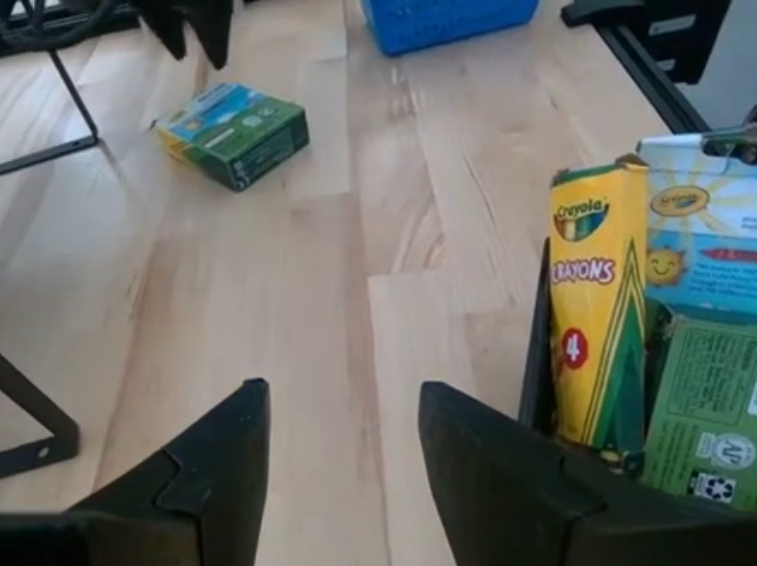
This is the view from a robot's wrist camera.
Question: Along the approach axis only, how far from the fingertips to the yellow crayon box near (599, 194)? A rough figure will do.
Answer: 10 centimetres

Question: Across and up/down, how far is the yellow crayon box from where the TCP is pointing? A rough figure will do.
Answer: 9 centimetres right, 3 centimetres up

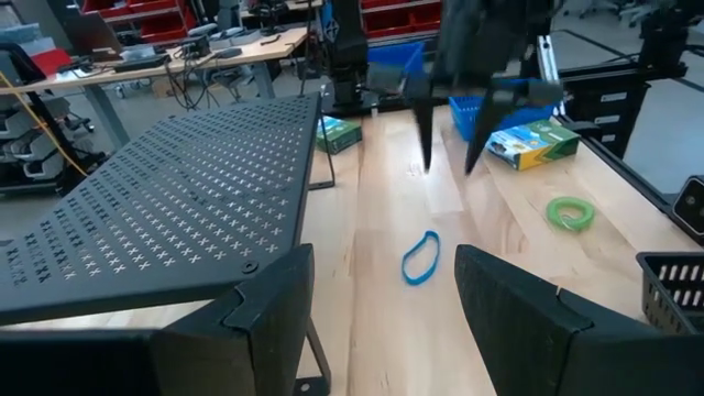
Question: Along the approach axis only, how far from the fingertips to the black slotted plastic tray near (169, 227)? A rough figure will do.
Answer: 13 centimetres

